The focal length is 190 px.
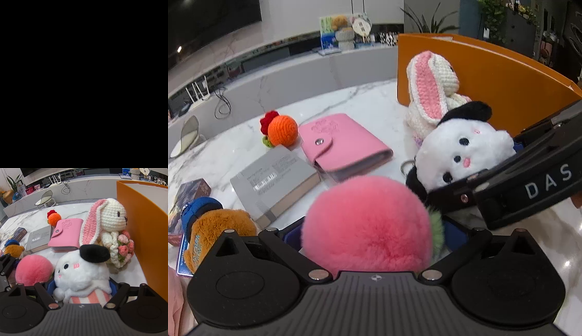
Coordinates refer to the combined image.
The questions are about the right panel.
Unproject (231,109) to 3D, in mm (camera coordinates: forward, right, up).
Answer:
(1001, -1002, 437)

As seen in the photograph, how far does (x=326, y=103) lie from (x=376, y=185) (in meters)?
0.27

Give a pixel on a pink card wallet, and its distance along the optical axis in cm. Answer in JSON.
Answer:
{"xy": [338, 144], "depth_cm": 20.4}

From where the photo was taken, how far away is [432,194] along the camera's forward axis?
0.413 ft

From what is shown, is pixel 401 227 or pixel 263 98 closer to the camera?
pixel 401 227

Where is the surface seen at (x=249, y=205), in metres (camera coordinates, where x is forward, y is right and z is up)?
(0.156, -0.123, -0.031)

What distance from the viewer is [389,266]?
0.09m

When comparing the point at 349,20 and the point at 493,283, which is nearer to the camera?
the point at 493,283

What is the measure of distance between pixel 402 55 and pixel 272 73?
1.16 meters

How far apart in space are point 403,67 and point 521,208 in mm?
264

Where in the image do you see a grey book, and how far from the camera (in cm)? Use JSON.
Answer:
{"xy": [274, 177], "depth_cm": 18.0}

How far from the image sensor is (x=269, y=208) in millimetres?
156

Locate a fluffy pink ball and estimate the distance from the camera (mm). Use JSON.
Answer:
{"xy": [370, 222], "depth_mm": 92}

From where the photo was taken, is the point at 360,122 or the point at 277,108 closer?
the point at 360,122

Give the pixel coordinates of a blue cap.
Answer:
(203, 209)

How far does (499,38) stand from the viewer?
1.56 meters

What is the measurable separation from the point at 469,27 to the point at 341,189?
102.35 inches

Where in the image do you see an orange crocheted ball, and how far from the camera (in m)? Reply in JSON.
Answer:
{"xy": [281, 130], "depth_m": 0.216}

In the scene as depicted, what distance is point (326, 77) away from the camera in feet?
4.02

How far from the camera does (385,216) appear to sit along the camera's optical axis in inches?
3.69

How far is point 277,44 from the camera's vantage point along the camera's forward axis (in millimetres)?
1107

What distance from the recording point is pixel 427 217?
4.29 inches
